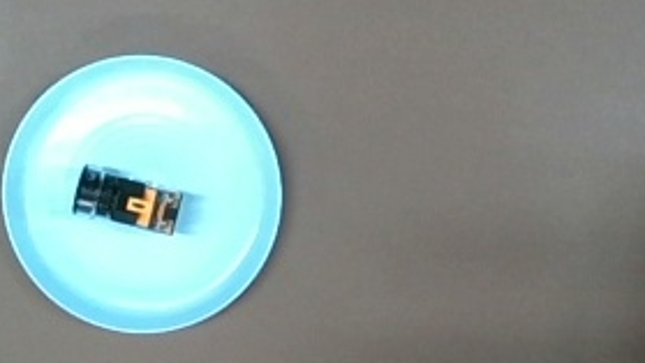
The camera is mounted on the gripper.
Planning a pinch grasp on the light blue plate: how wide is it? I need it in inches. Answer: ~7.3 in.
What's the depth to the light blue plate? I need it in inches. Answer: ~23.8 in.
